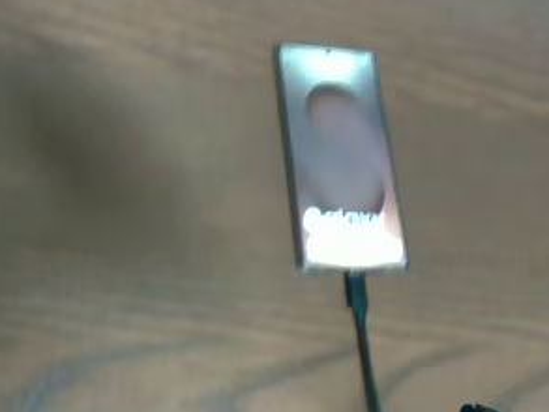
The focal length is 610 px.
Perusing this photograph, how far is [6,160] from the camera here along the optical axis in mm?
333

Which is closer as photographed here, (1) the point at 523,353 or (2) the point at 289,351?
(2) the point at 289,351

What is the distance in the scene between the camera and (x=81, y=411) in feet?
1.01

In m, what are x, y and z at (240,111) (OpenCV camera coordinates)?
(-0.025, -0.063, 0.413)

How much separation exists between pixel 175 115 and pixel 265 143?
0.06m

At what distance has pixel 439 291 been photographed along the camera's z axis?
436 millimetres

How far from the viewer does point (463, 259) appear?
45.4cm

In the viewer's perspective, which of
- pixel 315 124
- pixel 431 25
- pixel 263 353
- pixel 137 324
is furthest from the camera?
pixel 431 25

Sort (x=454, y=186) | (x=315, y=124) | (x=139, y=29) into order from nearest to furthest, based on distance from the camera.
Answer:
(x=139, y=29), (x=315, y=124), (x=454, y=186)

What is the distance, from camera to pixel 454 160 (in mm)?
482

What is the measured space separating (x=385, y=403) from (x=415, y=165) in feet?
0.57

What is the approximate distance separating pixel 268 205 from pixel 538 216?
0.23 meters

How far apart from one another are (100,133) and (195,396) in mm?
166

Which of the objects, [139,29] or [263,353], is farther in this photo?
[139,29]

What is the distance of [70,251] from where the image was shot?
333 millimetres

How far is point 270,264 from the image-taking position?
38.6cm

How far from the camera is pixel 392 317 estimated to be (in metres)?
0.41

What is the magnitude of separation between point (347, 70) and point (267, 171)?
107mm

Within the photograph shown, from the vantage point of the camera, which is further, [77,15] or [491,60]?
[491,60]

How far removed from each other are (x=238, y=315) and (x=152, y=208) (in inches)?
3.26

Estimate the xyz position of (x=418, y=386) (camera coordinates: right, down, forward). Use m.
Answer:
(0.090, 0.116, 0.403)

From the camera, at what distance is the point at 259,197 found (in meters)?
0.40

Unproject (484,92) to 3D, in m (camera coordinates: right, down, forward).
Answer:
(0.163, -0.090, 0.520)
